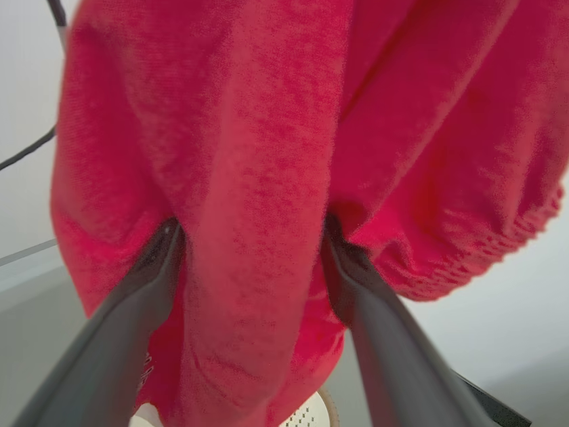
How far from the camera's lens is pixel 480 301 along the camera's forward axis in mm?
563

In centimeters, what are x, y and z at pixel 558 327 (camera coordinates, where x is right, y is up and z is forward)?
(38.0, -15.8, 51.2)

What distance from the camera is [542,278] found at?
0.505 m

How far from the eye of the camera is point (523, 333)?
1.779 ft

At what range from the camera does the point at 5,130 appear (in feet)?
1.561

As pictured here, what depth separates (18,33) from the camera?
43.6 cm

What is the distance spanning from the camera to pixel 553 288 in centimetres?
50.2

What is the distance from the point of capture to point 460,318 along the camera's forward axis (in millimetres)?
590

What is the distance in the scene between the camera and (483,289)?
55.6 centimetres

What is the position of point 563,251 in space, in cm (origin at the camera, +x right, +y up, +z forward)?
(36.1, -4.9, 48.2)

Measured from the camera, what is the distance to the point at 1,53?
1.416ft
